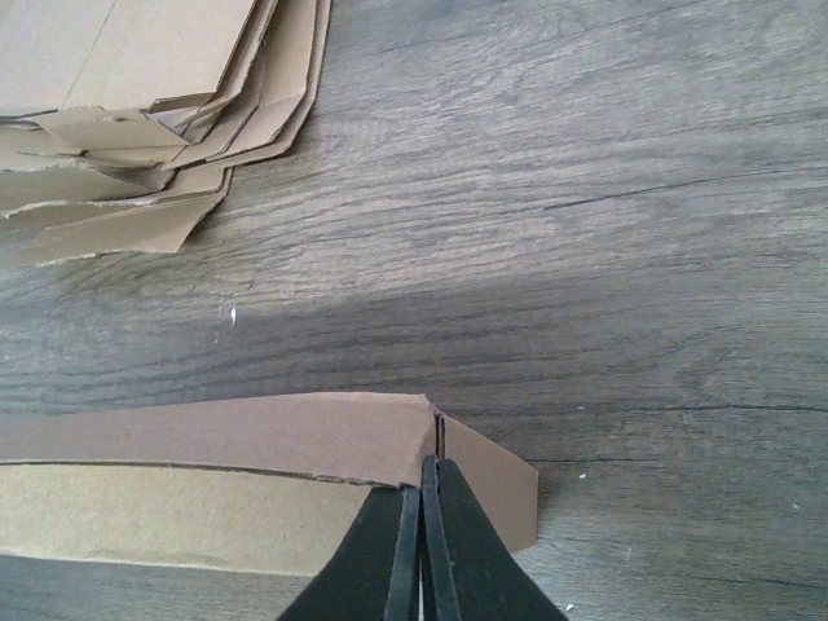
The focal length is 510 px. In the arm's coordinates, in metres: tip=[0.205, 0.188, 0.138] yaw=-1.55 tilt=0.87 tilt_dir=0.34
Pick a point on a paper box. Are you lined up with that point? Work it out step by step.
Paper box: pixel (242, 484)
Where the gripper would land, going straight down: (504, 500)
Offset right in the image: about -0.040 m
Offset up in the image: about 0.001 m
Image right, in the arm's axes = (cos(yaw), sin(yaw)) = (cos(-1.55), sin(-1.55)) = (0.021, -1.000)
Image up, in the arm's axes = (-sin(yaw), cos(yaw)) = (1.000, 0.021)
Move = offset right * image right + offset up * image up = -0.040 * (0.021, -1.000) + 0.001 * (1.000, 0.021) = (0.000, 0.040) m
Goal = tip + move = (0.205, 0.188) + (0.000, 0.040) = (0.205, 0.228) m
Length of the move = sqrt(0.000^2 + 0.040^2) = 0.040 m
Lined up (within 0.02 m)? 0.040 >= 0.02, so no
